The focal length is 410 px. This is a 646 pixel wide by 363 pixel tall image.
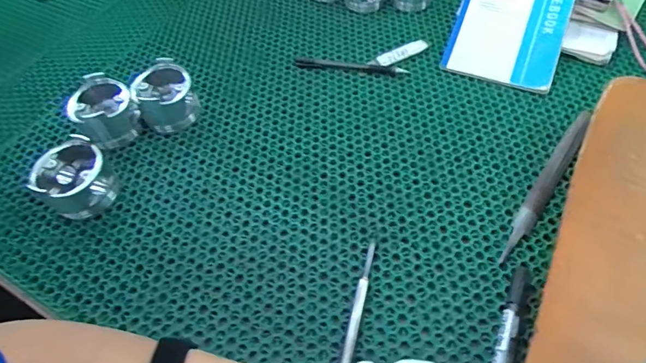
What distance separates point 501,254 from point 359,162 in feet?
0.581

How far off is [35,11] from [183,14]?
0.231 m

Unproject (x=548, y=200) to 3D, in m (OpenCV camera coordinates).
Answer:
(0.236, 0.020, 0.434)

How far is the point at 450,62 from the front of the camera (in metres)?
0.552

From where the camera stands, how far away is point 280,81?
1.814 ft

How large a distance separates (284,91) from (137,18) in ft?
0.933

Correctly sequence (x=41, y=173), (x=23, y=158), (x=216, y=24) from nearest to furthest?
(x=41, y=173) < (x=23, y=158) < (x=216, y=24)

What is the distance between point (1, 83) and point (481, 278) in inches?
23.91

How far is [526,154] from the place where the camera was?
472mm

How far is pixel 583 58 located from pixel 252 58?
446 millimetres

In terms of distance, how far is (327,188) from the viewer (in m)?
0.456

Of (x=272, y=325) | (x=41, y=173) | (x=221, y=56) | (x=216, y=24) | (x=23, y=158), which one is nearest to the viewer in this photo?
(x=272, y=325)

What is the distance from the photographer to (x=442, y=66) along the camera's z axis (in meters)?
0.554

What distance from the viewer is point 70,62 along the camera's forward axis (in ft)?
1.927

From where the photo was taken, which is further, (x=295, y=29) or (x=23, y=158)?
(x=295, y=29)

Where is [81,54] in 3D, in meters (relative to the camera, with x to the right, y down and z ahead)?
(-0.346, -0.182, 0.592)

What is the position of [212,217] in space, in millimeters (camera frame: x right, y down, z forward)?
(-117, 38, 438)

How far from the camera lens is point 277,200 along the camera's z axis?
0.448 m

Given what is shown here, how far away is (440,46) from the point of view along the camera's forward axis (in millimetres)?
582

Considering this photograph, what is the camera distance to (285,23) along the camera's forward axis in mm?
628

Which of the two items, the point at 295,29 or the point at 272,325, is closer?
the point at 272,325

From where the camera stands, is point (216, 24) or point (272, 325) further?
point (216, 24)

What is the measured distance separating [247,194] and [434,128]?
0.235 meters
